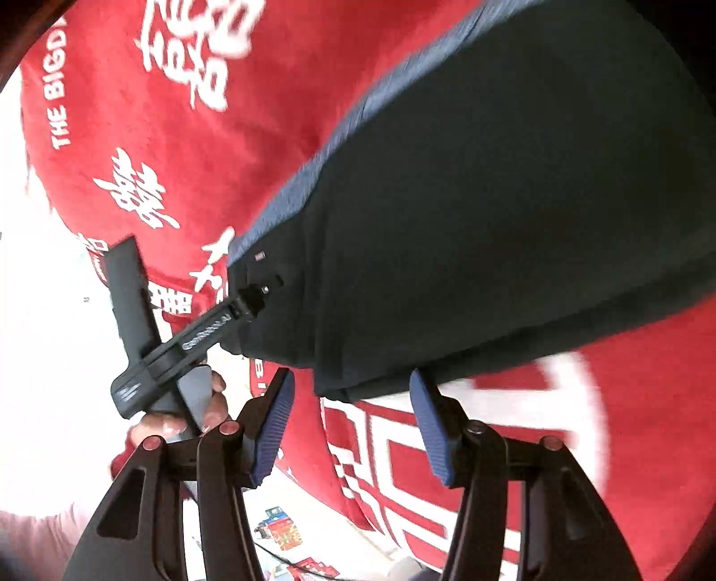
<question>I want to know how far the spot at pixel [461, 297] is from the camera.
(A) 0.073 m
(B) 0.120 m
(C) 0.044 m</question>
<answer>(B) 0.120 m</answer>
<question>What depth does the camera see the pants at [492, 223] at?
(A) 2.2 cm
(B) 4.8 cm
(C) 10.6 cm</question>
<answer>(C) 10.6 cm</answer>
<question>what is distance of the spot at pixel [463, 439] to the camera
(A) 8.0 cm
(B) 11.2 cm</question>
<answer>(A) 8.0 cm</answer>
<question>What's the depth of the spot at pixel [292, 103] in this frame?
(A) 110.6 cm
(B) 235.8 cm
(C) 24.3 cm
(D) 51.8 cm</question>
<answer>(C) 24.3 cm</answer>
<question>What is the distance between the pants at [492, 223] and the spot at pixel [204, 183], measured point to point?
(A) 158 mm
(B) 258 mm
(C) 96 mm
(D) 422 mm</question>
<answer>(D) 422 mm</answer>
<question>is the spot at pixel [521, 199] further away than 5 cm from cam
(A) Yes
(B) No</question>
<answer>(A) Yes</answer>
